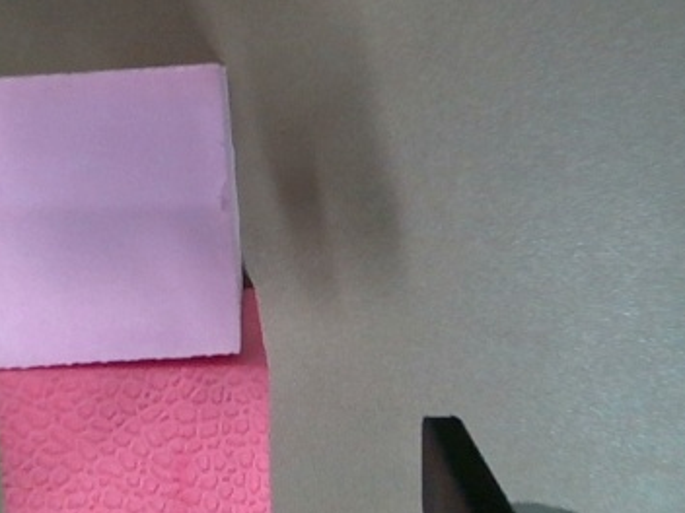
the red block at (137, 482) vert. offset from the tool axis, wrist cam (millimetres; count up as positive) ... -11
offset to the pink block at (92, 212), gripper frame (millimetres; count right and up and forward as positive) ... -23, +48, +0
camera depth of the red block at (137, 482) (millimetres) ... 162
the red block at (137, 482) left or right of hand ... left
